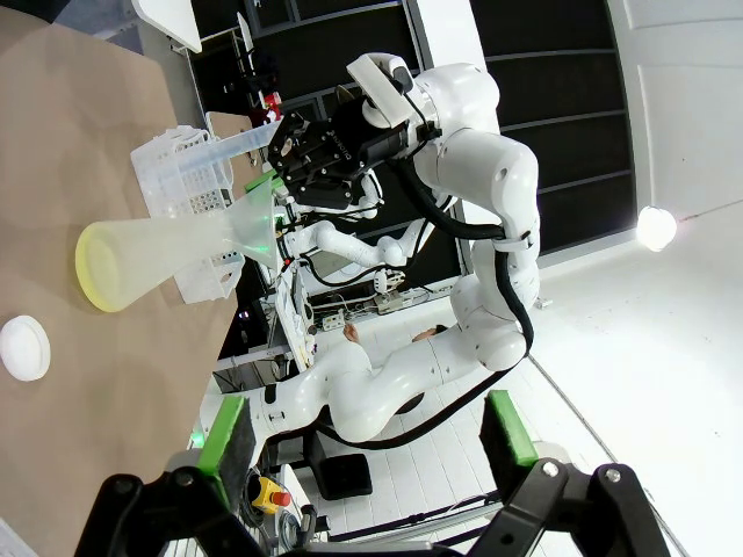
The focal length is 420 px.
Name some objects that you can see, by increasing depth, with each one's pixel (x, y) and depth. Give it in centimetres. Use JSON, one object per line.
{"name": "white round lid", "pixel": [24, 345], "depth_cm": 26.0}
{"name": "white plastic basket", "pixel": [167, 192], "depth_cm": 59.0}
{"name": "black chair", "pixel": [337, 477], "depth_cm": 267.7}

